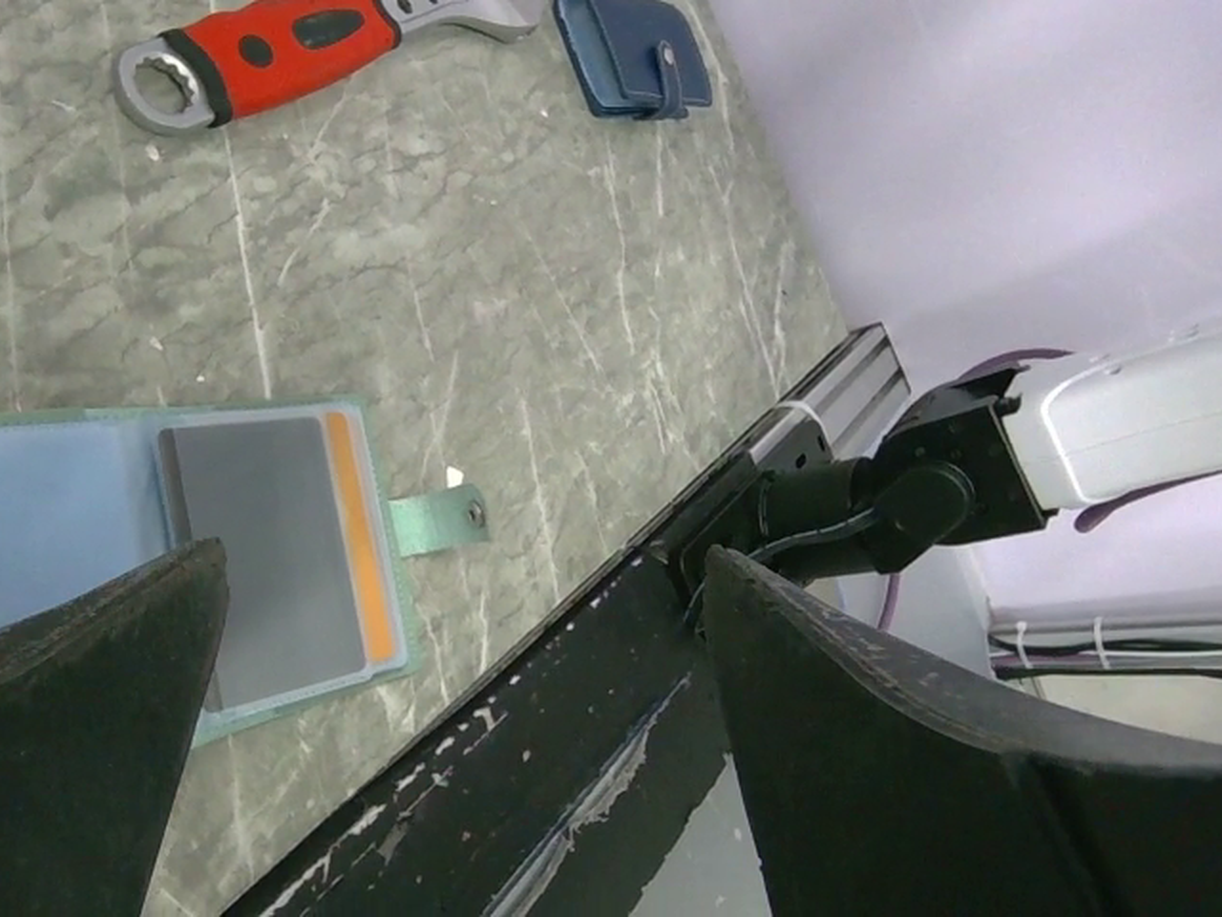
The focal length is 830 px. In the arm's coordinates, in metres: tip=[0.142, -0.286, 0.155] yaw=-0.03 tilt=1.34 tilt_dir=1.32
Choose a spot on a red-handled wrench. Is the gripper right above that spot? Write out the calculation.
Red-handled wrench: pixel (258, 56)
Where the gripper would land: (155, 640)
Offset right in the picture ≈ -0.006 m, after correcting for the viewing angle (in raw pixels, the point is right of the landing spot)
Offset up in the picture ≈ 0.208 m
Picture right, in the arm's axes = (cos(yaw), sin(yaw)) = (cos(-0.03), sin(-0.03)) = (1.000, -0.030)
Picture up, in the arm's axes = (-sin(yaw), cos(yaw)) = (0.030, 1.000)
Move = offset right * picture right + offset up * picture up = -0.006 * (1.000, -0.030) + 0.208 * (0.030, 1.000) = (0.000, 0.208) m
New position = tip + move = (0.142, -0.286) + (0.000, 0.208) = (0.142, -0.078) m
Distance to move = sqrt(0.000^2 + 0.208^2) = 0.208 m
Lined up (within 0.02 m)? 0.208 >= 0.02, so no
